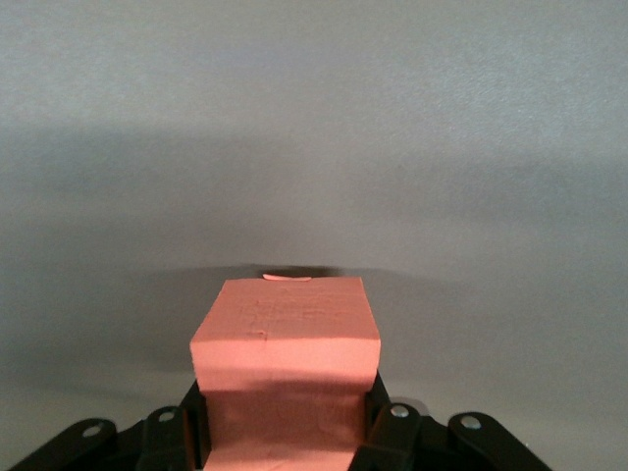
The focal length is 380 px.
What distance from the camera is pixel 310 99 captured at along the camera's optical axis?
179mm

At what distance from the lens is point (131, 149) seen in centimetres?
18.3

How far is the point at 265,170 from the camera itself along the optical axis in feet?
0.612

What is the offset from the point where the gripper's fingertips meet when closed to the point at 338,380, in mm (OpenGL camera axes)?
(18, 13, 39)

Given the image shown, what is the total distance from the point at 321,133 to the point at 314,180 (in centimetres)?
2.3

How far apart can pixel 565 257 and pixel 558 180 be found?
0.043 meters

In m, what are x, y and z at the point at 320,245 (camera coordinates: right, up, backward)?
(0.002, -0.005, -0.201)

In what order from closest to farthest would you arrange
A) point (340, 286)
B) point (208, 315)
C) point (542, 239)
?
point (208, 315) → point (340, 286) → point (542, 239)

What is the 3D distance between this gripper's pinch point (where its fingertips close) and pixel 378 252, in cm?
7.8

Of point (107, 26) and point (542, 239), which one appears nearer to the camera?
point (107, 26)

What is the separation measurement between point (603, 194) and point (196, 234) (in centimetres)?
21.2

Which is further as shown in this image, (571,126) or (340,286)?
(571,126)

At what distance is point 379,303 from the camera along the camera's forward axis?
21.1 cm

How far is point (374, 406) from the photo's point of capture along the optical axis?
4.76 inches

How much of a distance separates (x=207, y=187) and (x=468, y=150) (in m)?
0.132

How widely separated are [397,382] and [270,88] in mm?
177

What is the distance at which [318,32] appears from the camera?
17.0cm

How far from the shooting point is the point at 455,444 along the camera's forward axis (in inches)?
4.00

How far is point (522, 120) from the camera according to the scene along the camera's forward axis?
18.5 cm

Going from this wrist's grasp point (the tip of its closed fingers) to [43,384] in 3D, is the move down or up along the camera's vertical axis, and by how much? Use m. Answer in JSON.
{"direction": "down", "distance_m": 0.026}

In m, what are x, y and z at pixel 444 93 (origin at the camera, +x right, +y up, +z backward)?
(0.062, 0.069, -0.182)

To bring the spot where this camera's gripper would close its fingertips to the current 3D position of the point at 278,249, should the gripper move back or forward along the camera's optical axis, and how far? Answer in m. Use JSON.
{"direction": "forward", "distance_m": 0.036}

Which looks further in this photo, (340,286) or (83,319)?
(83,319)

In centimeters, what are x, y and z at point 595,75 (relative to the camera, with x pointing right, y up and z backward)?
(13.3, 7.7, -18.0)

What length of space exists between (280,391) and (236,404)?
0.015 metres

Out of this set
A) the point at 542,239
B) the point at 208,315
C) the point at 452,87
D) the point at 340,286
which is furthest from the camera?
the point at 542,239

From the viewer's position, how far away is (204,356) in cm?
12.1
